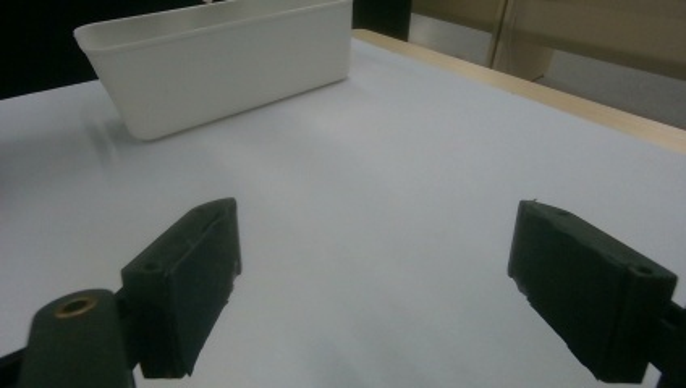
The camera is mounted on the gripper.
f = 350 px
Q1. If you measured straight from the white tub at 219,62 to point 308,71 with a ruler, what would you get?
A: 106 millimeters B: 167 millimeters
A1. A

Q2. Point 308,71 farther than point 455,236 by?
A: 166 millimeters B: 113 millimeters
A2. A

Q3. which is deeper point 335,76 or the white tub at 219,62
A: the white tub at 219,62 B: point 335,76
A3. B

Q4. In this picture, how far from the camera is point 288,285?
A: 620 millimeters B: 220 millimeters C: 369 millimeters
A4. B

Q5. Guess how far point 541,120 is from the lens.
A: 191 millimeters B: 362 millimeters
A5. B

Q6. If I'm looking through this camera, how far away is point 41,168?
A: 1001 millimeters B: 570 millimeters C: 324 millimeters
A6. C

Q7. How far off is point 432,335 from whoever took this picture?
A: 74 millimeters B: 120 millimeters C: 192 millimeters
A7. C

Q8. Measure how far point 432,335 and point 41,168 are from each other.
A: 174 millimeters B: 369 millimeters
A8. B

